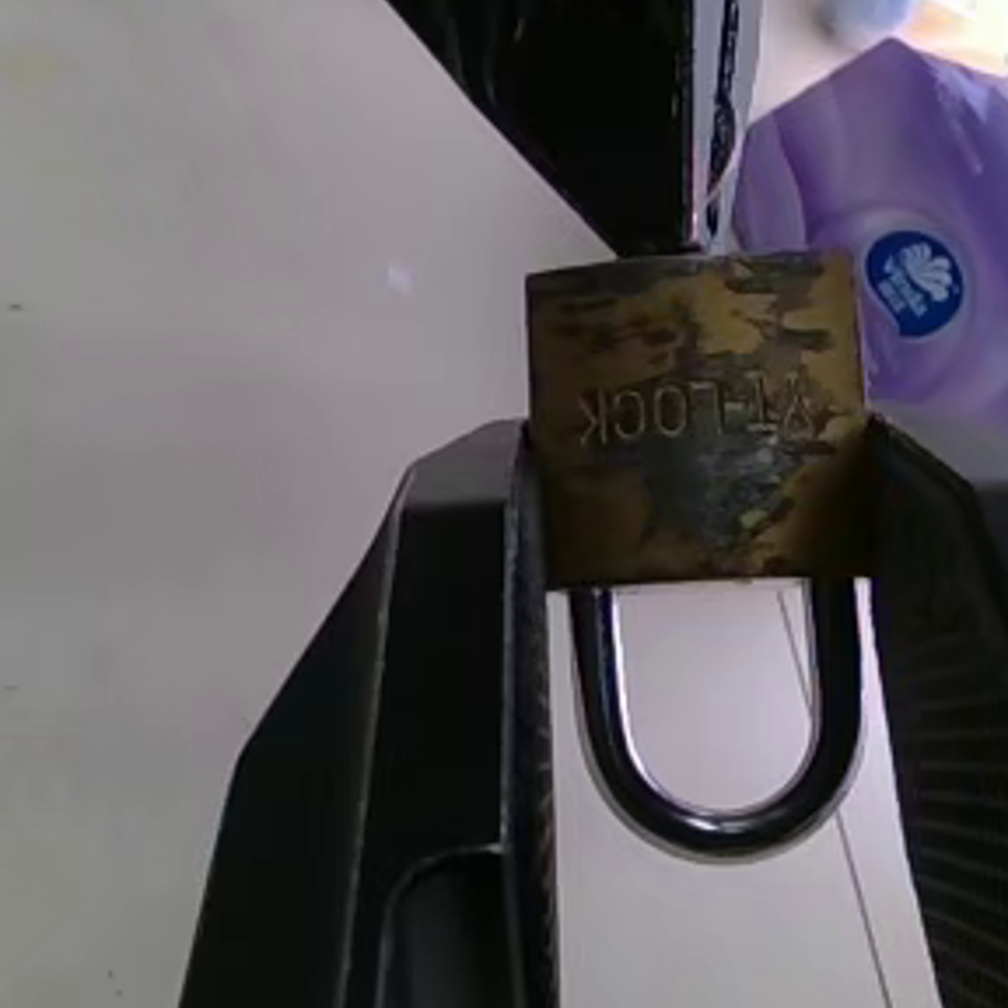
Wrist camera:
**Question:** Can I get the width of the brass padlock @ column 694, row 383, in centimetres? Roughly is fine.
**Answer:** Best guess: 2 centimetres.

